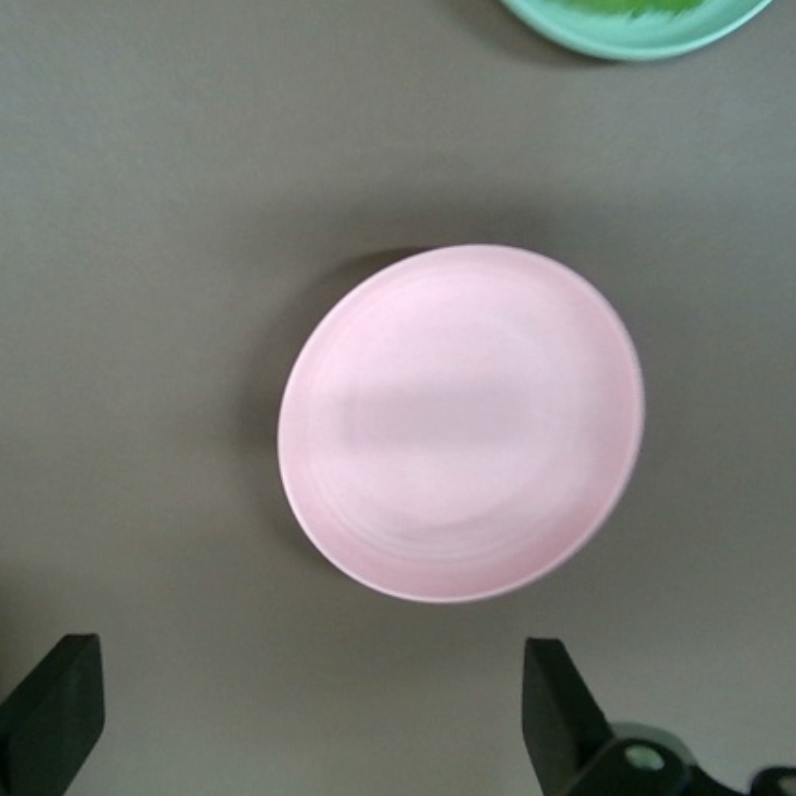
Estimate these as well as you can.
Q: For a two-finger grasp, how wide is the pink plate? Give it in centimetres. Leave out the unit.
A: 19.8
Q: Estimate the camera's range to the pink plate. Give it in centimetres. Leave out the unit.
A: 40.1
